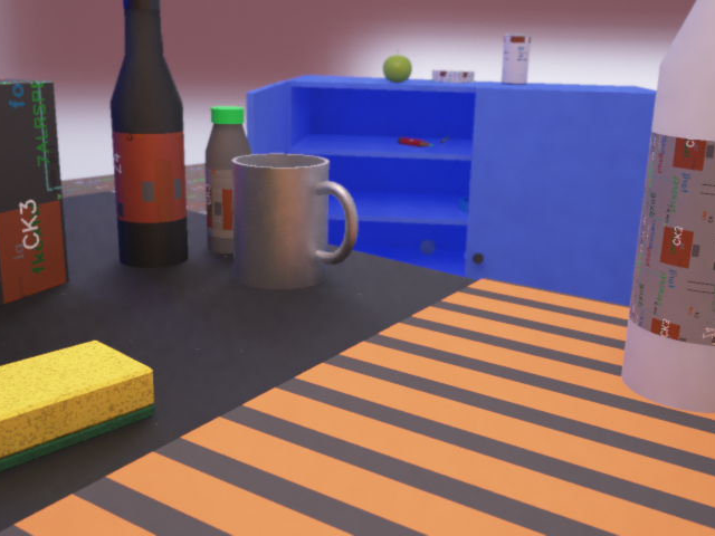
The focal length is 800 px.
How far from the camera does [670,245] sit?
1.416 feet

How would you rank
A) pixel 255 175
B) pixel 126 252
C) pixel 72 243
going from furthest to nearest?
pixel 72 243 → pixel 126 252 → pixel 255 175

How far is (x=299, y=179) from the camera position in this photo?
2.051ft

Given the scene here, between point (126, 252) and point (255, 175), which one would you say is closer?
point (255, 175)

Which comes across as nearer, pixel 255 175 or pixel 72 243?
pixel 255 175

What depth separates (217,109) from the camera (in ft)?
2.36

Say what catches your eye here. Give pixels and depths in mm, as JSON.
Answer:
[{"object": "mug", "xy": [286, 220], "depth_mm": 631}, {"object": "bottle", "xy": [220, 174], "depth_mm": 727}, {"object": "sponge", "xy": [41, 404], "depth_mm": 378}]

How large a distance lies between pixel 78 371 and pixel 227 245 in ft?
1.12

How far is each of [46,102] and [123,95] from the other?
0.237 ft

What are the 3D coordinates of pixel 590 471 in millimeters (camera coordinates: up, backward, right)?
(-97, -379, 111)

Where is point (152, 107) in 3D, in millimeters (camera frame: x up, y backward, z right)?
(132, -660, -168)

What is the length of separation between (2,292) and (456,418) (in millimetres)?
357

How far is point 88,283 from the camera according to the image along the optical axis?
65.0 centimetres

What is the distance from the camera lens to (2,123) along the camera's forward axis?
0.57 m

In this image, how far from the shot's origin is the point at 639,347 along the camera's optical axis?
1.509 feet

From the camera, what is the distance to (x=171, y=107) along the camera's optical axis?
2.199ft

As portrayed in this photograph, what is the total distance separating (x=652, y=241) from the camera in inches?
17.43

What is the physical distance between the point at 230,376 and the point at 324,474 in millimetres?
125
